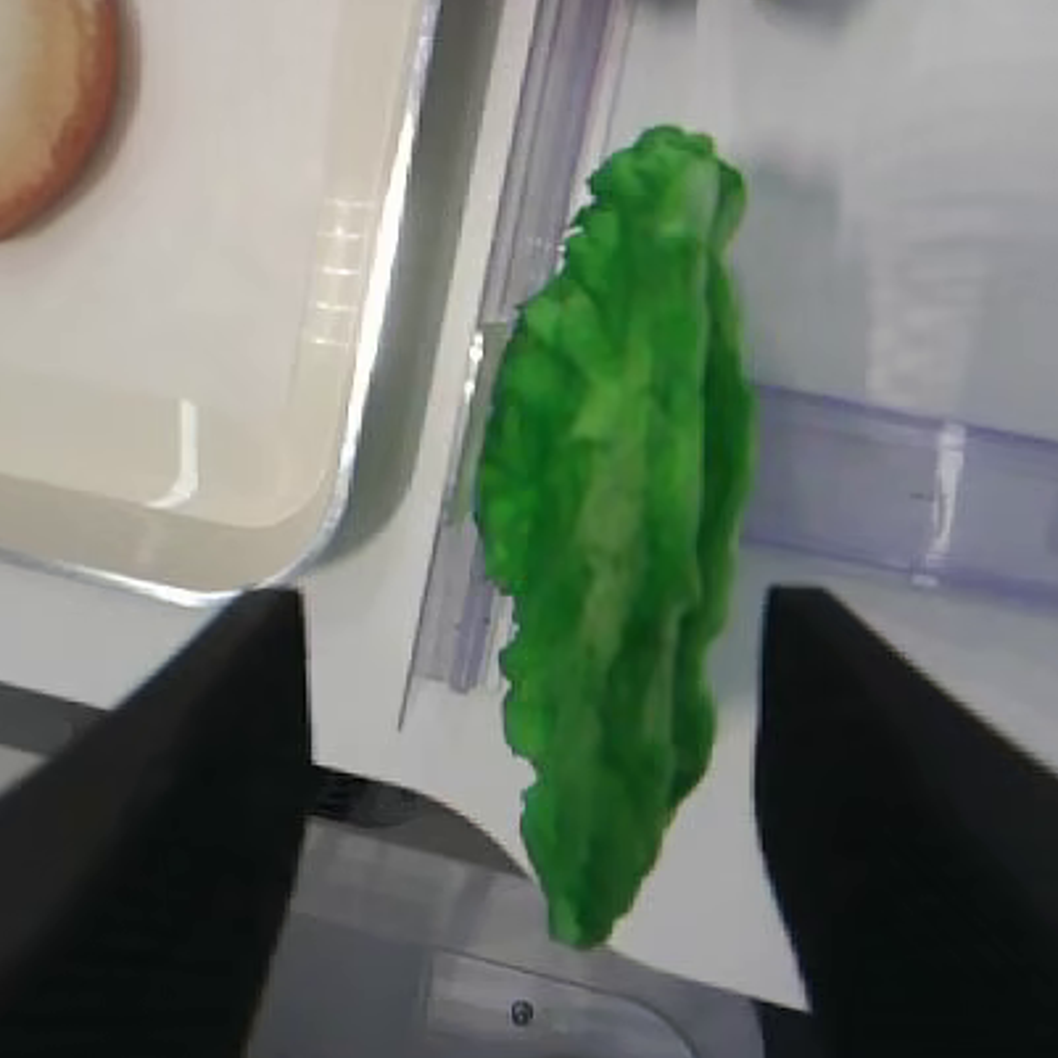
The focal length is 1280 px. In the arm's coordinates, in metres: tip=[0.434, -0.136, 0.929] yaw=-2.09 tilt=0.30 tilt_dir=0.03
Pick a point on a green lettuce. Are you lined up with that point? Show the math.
Green lettuce: at (613, 502)
Where the gripper would land: (597, 531)
Offset right in the picture ≈ 0.001 m
Offset up in the picture ≈ 0.003 m
Picture right, in the arm's axes = (cos(yaw), sin(yaw)) = (cos(-2.09), sin(-2.09)) = (-0.496, -0.868)
Picture up, in the arm's axes = (-sin(yaw), cos(yaw)) = (0.868, -0.496)
Move = offset right × picture right + offset up × picture up = 0.001 × (-0.496, -0.868) + 0.003 × (0.868, -0.496) = (0.002, -0.002) m
Goal = tip + move = (0.434, -0.136) + (0.002, -0.002) = (0.436, -0.138) m
Length of the move = √(0.002² + (-0.002)²) = 0.003 m
Lined up (within 0.02 m)? 0.003 < 0.02, so yes
